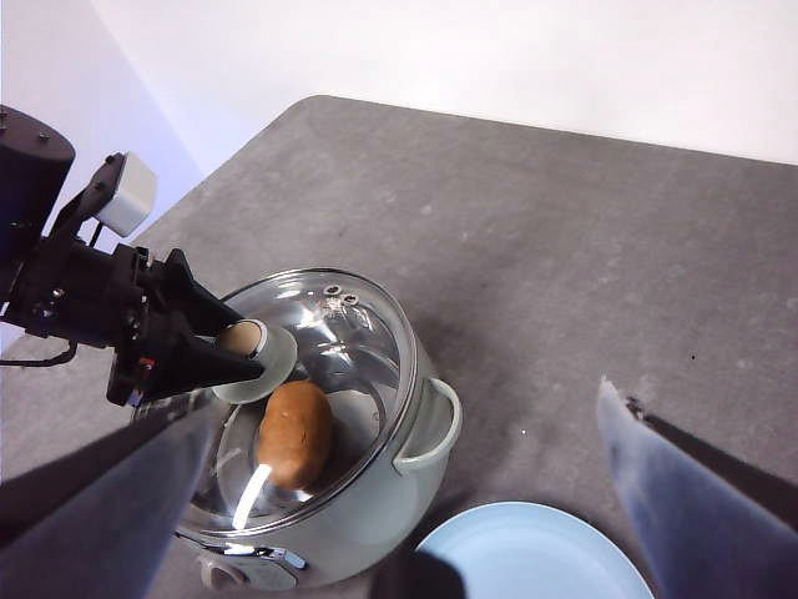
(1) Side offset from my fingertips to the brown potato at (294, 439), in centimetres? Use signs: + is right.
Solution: -9.0
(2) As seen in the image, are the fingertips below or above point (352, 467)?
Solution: above
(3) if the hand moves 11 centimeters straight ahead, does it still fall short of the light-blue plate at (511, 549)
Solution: yes
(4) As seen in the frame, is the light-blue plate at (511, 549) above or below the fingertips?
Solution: below
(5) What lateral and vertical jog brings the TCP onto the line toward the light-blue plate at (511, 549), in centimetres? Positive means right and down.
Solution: +8.1, +27.2
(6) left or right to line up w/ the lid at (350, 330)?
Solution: left
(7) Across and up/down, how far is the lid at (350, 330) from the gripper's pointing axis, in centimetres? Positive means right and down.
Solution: -5.2, +14.2
